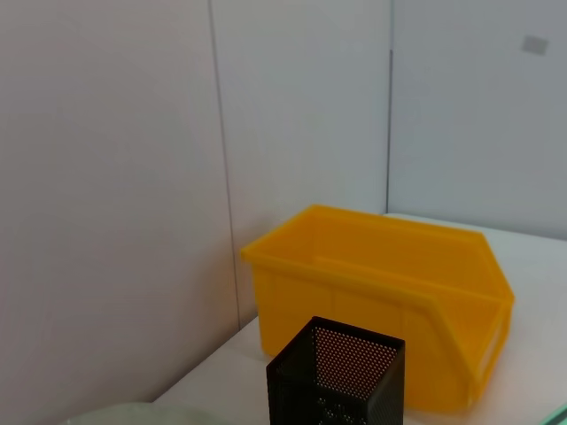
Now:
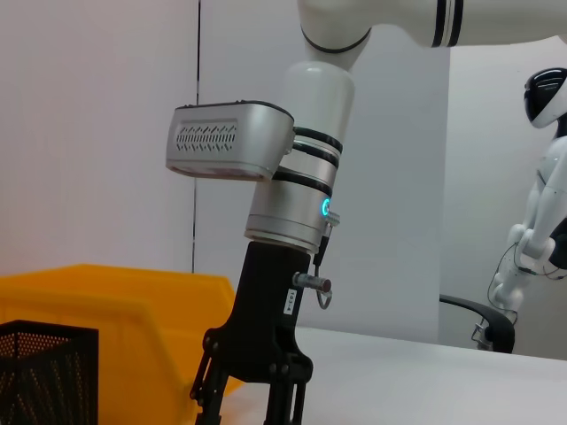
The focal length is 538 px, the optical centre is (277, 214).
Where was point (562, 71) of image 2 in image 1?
out of view
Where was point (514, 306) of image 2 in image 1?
out of view
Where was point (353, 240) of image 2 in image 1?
out of view
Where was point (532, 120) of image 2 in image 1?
out of view
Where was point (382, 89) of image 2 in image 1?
out of view
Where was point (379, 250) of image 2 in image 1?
out of view
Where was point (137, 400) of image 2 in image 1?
[418, 377]
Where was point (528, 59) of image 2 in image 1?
out of view
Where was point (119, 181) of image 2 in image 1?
[331, 97]
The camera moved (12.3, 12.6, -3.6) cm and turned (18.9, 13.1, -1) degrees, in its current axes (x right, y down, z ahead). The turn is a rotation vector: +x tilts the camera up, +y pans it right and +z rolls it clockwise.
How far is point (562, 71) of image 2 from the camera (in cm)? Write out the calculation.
Same point in image 1: out of view, so can't triangulate
Depth ≈ 188.3 cm
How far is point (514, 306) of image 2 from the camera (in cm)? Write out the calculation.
Same point in image 1: out of view, so can't triangulate
Depth ≈ 190.2 cm
